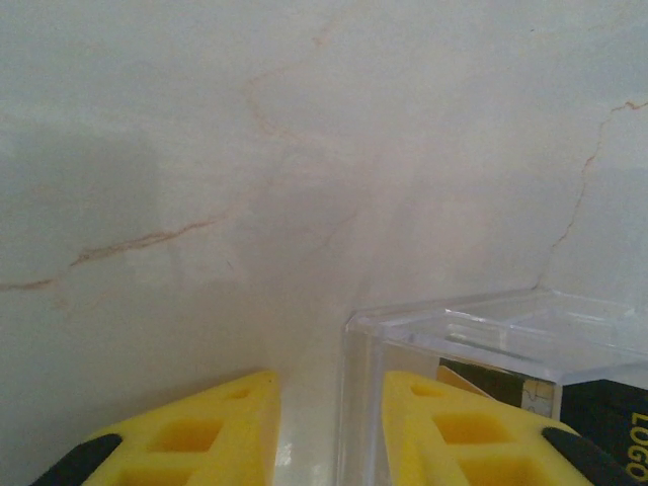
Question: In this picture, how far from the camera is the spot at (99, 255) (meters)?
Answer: 0.073 m

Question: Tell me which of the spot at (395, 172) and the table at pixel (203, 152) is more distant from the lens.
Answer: the spot at (395, 172)

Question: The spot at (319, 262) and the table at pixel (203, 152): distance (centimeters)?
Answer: 3.7 cm

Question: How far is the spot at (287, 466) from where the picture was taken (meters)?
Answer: 0.099 m

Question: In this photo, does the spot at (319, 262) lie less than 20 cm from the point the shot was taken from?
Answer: yes

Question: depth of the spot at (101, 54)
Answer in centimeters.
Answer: 6.9 cm

